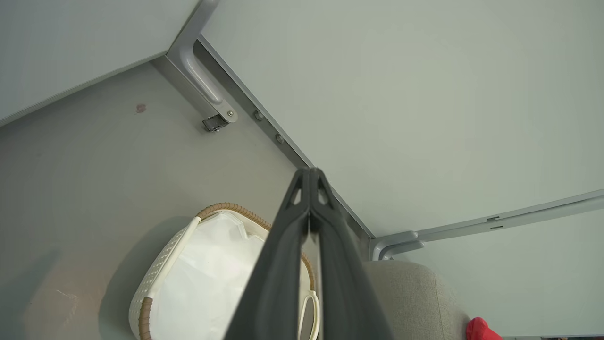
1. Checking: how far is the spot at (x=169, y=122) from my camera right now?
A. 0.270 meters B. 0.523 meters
B
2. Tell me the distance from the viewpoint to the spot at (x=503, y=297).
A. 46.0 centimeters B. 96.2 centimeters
B
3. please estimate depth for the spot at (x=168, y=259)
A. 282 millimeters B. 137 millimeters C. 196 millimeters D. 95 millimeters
A
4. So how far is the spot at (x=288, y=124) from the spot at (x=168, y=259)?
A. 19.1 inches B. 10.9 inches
A
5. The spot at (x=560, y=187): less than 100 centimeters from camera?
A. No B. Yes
B
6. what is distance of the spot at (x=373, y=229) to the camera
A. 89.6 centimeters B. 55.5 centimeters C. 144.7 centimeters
A
